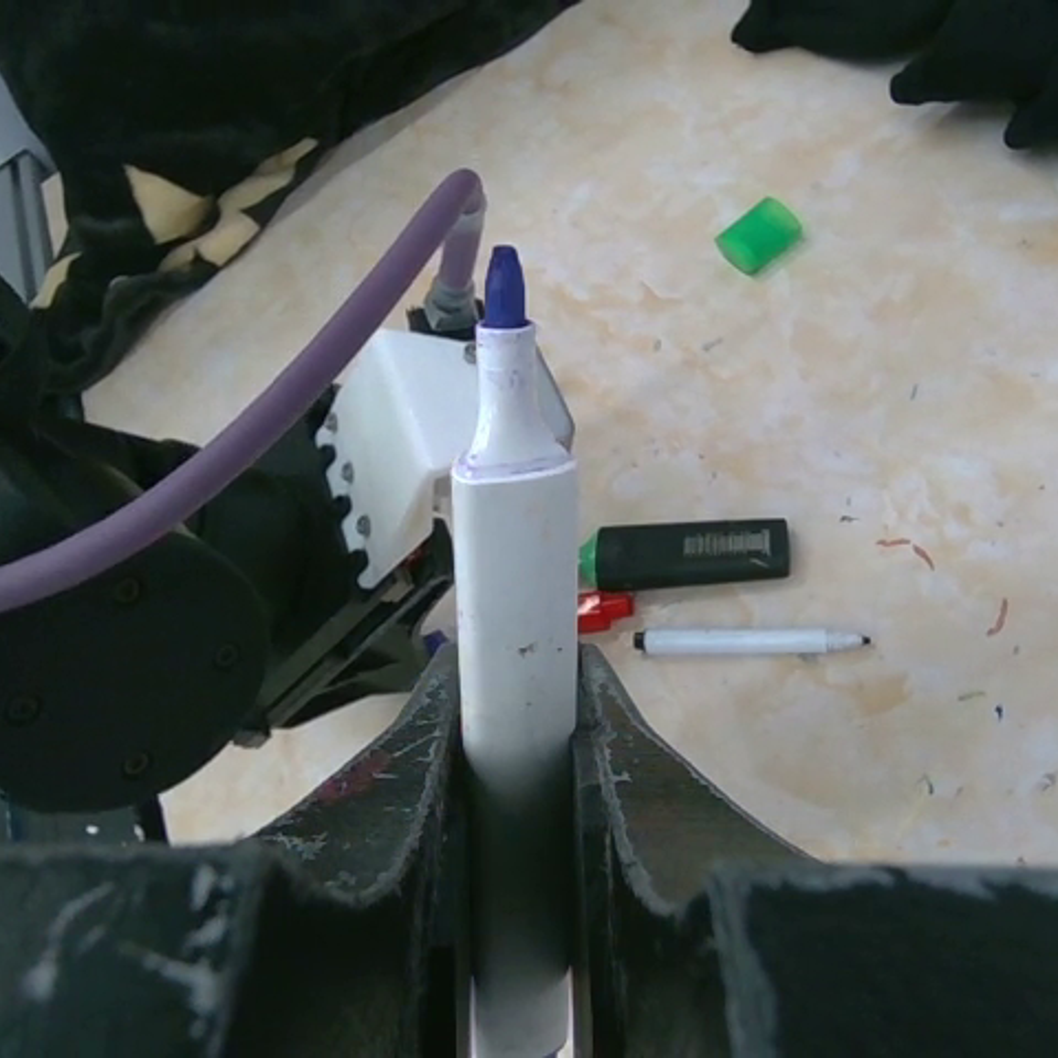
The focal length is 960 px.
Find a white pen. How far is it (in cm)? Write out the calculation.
Pixel: (662, 640)
Endpoints: (633, 642), (869, 639)
Size in the image = √((869 - 633)² + (642 - 639)²) = 236 px
Actual size ≈ 8.4 cm
Distance = focal length · actual size / size in the image = 960 · 8.4 / 236 = 34.2 cm
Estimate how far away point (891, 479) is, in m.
0.363
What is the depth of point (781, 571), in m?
0.353
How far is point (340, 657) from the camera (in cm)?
30.6
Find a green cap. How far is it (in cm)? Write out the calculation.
Pixel: (759, 236)
Endpoints: (729, 259), (790, 212)
Size in the image = √((790 - 729)² + (259 - 212)²) = 77 px
Actual size ≈ 3.4 cm
Distance = focal length · actual size / size in the image = 960 · 3.4 / 77 = 42.4 cm
